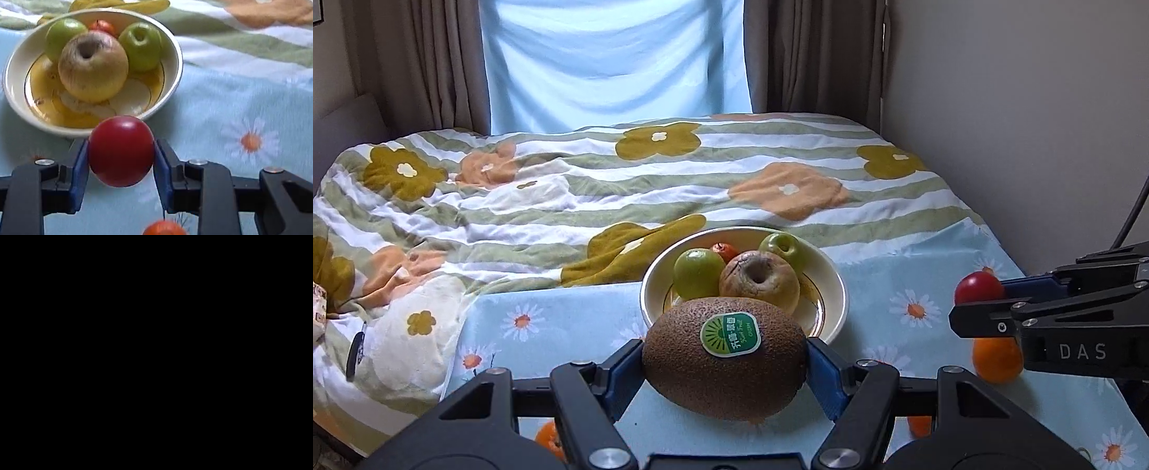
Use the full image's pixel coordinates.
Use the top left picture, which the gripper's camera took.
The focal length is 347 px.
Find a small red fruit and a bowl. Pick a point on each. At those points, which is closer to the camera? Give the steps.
Small red fruit: at (121, 151), depth ≈ 13.0 cm
Bowl: at (171, 76), depth ≈ 35.9 cm
Compare the depths: 13.0 < 35.9
Answer: small red fruit
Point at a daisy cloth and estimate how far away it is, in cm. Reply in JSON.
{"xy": [275, 114], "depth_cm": 34.3}
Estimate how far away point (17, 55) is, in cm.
39.7
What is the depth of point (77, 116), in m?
0.355
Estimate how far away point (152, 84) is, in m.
0.380
